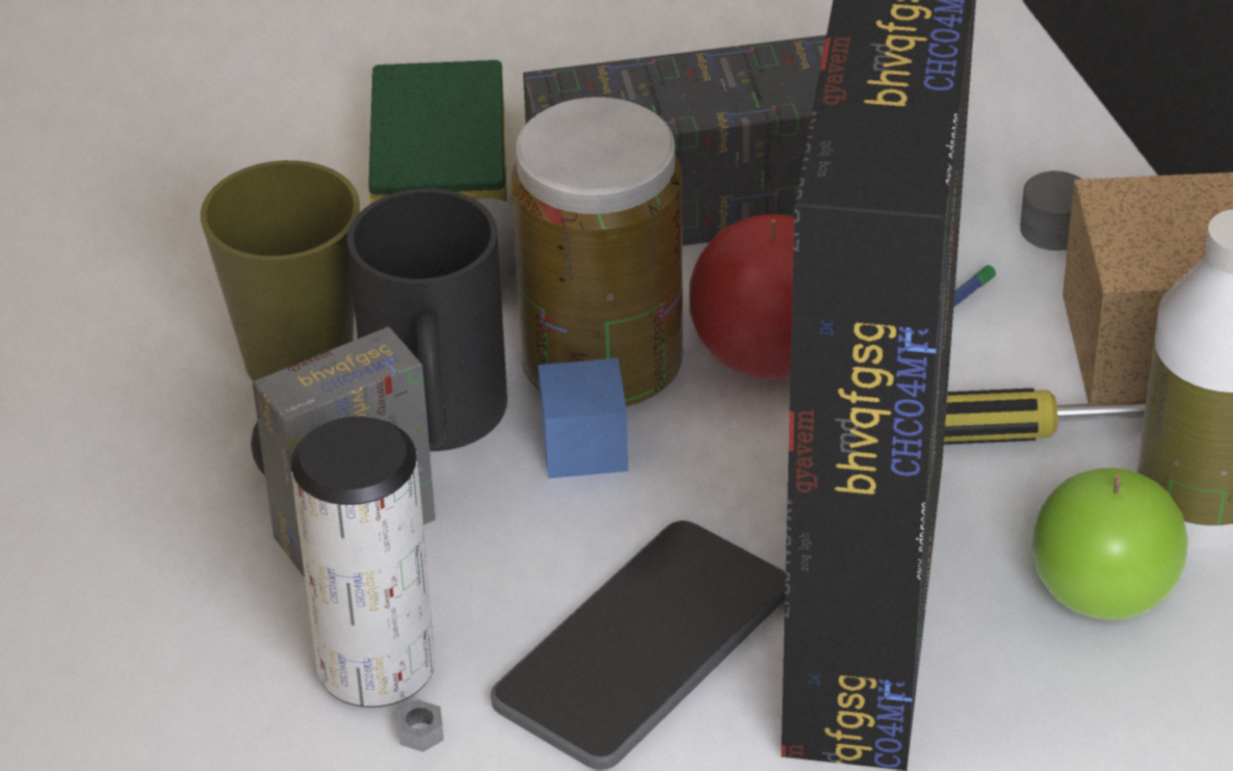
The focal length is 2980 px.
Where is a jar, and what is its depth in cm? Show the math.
Location: (599, 242)
Endpoints: (595, 97), (598, 358)
Size in the image = sqrt((598 - 595)^2 + (358 - 97)^2) = 261 px
Physical size ≈ 12.5 cm
Depth = focal length * physical size / size in the image = 2980 * 12.5 / 261 = 142.7 cm
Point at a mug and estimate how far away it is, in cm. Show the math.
Location: (439, 307)
Endpoints: (417, 189), (444, 450)
Size in the image = sqrt((444 - 417)^2 + (450 - 189)^2) = 262 px
Physical size ≈ 12.7 cm
Depth = focal length * physical size / size in the image = 2980 * 12.7 / 262 = 144.5 cm
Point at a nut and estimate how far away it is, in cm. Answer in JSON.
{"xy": [418, 716], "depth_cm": 131.2}
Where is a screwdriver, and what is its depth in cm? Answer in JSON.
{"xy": [1020, 414], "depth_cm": 142.5}
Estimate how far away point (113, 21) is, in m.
1.719
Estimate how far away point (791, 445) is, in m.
1.170
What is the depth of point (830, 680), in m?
1.257
